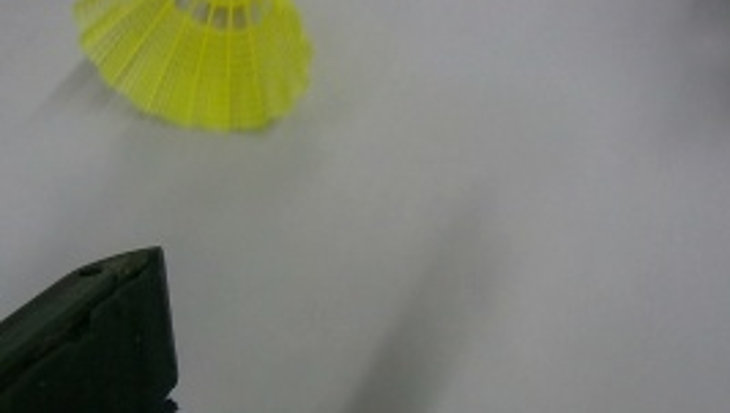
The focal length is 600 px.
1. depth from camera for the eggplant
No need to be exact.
This photo doesn't show any eggplant.
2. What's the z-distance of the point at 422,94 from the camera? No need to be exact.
The depth is 0.21 metres.
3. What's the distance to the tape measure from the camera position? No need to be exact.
This photo doesn't show any tape measure.
